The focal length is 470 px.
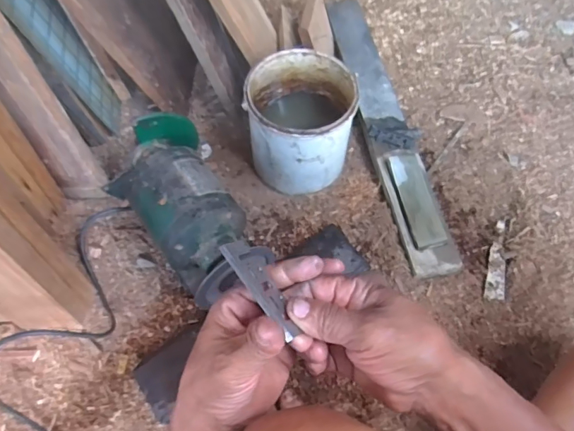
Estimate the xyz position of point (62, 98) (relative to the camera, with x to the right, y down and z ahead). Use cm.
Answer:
(-39.6, -20.6, 82.5)

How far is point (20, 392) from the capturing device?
0.71 m

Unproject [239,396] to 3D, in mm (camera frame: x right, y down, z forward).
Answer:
(-33, 127, 326)

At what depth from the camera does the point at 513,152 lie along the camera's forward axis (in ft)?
2.85

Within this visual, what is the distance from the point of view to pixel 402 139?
2.807ft

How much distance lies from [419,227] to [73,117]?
659 mm

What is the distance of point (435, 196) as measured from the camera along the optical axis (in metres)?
0.82

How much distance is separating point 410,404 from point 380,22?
3.026 ft

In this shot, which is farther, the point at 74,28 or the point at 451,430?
the point at 74,28

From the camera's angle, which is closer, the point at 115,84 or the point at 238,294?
the point at 238,294

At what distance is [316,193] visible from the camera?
2.782 feet

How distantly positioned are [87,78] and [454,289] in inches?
29.58

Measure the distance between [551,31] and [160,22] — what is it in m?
0.85

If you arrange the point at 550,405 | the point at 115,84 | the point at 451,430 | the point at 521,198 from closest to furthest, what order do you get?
the point at 451,430, the point at 550,405, the point at 521,198, the point at 115,84

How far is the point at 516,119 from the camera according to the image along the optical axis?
916 millimetres

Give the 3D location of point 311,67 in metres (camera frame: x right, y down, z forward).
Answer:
(0.043, -0.254, 0.800)

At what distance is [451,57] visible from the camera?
1.01 meters

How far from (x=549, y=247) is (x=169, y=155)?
2.061 feet

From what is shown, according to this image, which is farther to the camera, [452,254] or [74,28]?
[74,28]

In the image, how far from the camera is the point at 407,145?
2.787 feet

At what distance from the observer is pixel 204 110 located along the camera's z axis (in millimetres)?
940

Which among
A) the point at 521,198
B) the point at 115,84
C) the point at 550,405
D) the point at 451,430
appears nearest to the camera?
the point at 451,430

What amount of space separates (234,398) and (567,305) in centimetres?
61.1
